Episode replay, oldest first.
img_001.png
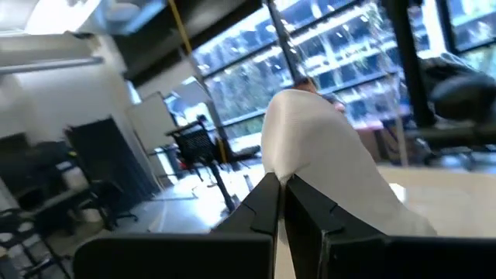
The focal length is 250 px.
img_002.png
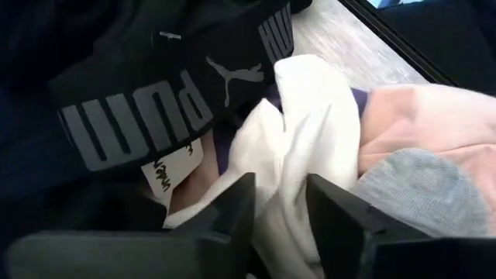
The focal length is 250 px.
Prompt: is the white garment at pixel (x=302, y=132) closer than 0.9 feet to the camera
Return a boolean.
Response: True

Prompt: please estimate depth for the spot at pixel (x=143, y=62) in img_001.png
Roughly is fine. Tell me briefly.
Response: 13 feet from the camera.

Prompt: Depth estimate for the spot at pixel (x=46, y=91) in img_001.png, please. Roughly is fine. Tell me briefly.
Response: It's roughly 11 feet from the lens.

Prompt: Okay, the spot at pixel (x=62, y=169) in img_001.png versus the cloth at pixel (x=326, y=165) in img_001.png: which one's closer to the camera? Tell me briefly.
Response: Pretty sure it's the cloth at pixel (x=326, y=165) in img_001.png.

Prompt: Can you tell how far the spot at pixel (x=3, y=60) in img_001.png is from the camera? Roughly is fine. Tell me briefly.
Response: I'd say 10 feet.

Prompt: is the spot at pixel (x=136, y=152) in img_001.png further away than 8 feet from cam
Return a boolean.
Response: True

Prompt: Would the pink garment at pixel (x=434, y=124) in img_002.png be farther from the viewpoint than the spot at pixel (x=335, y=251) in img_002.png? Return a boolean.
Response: True

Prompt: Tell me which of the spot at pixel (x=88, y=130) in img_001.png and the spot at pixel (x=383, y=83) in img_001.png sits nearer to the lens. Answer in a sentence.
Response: The spot at pixel (x=383, y=83) in img_001.png is nearer the lens.

